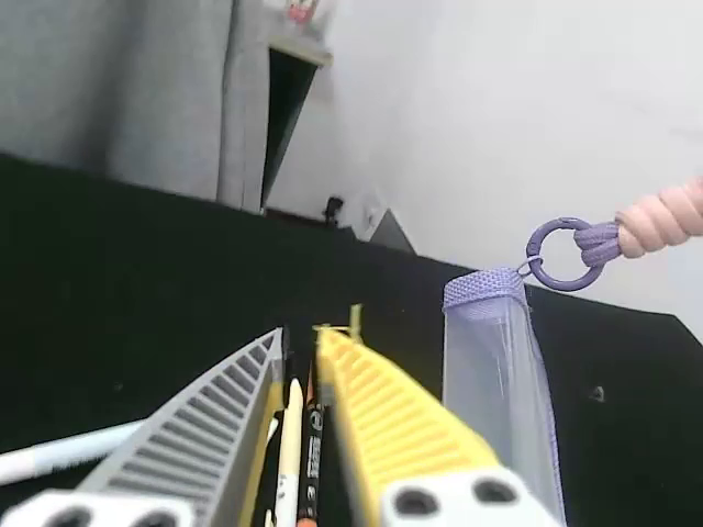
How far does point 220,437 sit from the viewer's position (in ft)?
0.298

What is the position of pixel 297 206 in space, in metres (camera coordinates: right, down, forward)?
(-0.151, -0.180, 1.809)

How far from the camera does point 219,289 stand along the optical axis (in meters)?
0.372

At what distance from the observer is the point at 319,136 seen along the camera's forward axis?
1707 millimetres

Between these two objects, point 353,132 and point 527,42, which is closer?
point 527,42

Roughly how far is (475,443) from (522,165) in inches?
41.35

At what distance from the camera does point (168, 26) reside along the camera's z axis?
0.519m

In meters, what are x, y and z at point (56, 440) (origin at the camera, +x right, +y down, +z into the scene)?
(-0.131, 0.086, 0.232)

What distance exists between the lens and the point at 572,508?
1.065 feet

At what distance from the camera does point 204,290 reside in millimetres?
365

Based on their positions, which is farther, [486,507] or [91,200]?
[91,200]

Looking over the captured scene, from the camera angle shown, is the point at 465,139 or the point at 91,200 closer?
the point at 91,200

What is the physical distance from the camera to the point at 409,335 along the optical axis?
1.344 feet

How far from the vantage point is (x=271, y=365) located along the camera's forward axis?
0.116 metres

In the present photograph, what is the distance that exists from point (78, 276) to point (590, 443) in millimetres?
397

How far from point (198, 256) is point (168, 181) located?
0.214 metres

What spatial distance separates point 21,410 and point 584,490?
350mm
